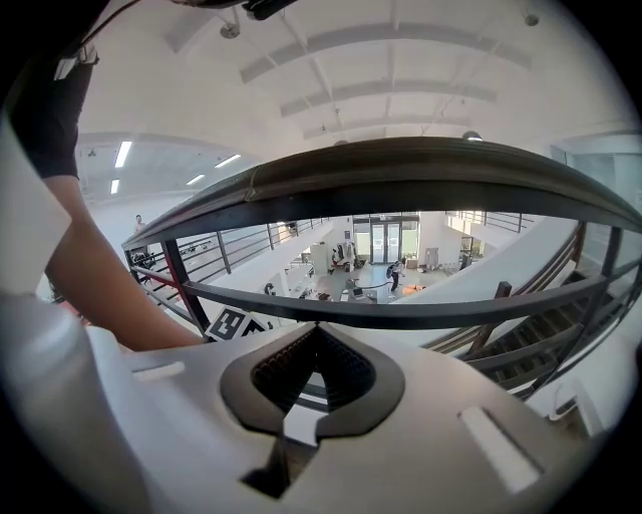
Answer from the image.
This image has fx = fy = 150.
What's the spatial distance between pixel 276,129 and pixel 228,158, in feet?
Answer: 5.4 feet
Distance, pixel 456,244 to pixel 276,272, in feet?
Answer: Straight line: 21.9 feet.
Along the viewing direction, how far away is pixel 228,158, in feet?
Answer: The camera is 10.3 feet from pixel 228,158.
How distant is pixel 359,239 from pixel 410,230, in feet?
Answer: Somewhere around 6.9 feet.
